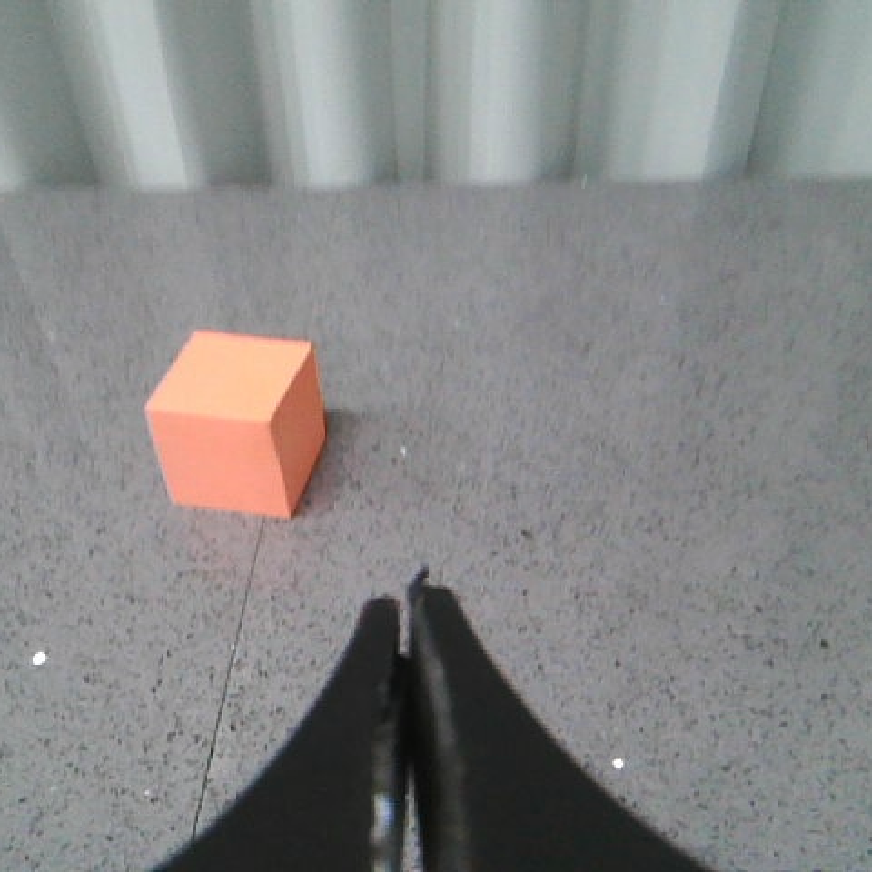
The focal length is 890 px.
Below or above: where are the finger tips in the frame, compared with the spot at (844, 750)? above
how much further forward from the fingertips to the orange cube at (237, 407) 27.1 cm
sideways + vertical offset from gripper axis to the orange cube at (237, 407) 7.4 cm left; 6.4 cm down
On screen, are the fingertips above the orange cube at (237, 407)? no
